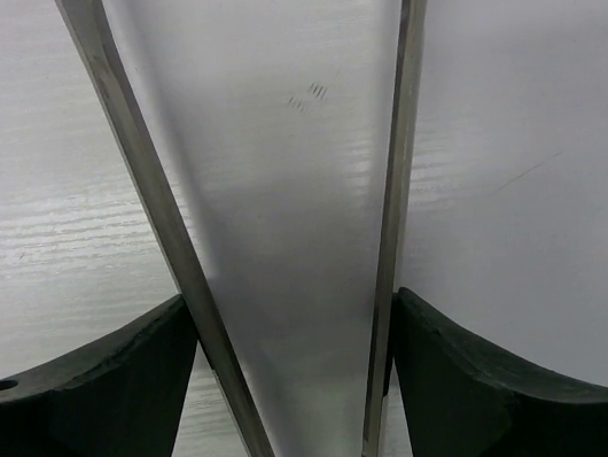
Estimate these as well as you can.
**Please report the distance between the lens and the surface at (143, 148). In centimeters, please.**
14.3 cm

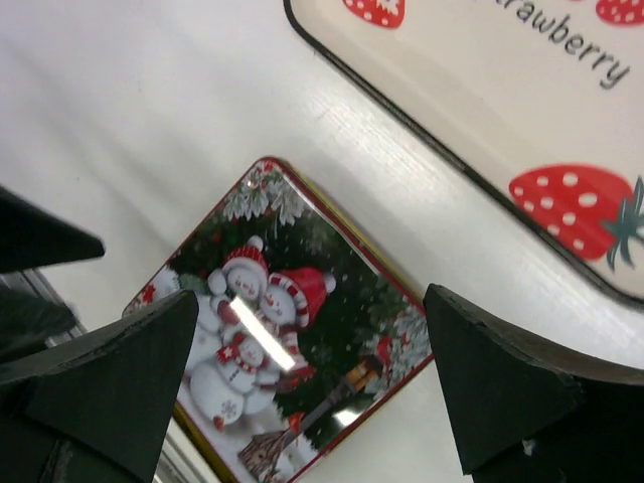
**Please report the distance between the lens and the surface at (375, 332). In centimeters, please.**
24.2 cm

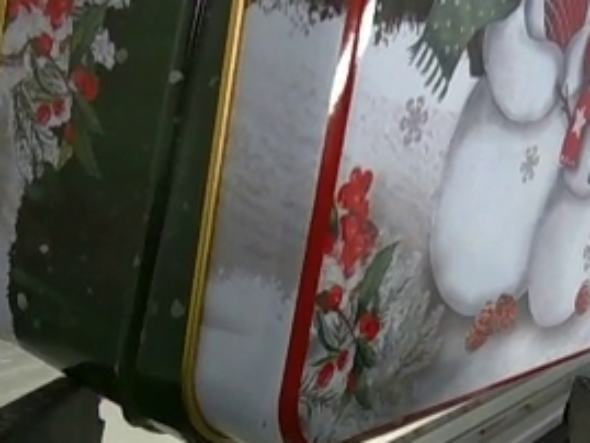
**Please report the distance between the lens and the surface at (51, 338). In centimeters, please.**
13.6 cm

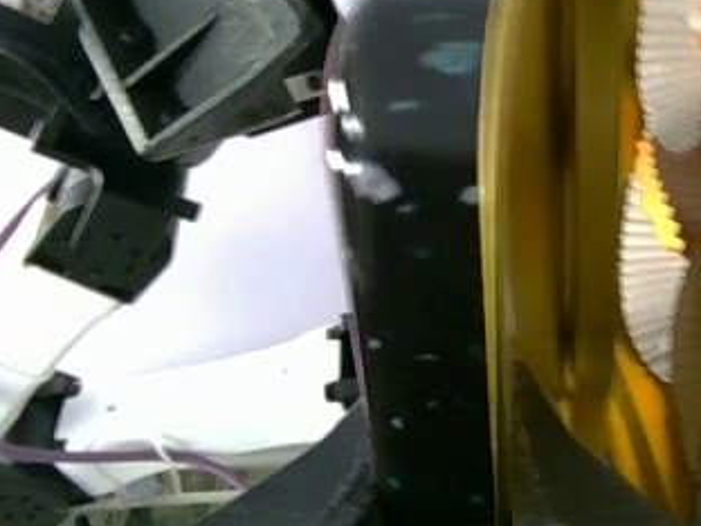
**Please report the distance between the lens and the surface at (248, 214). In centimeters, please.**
86.9 cm

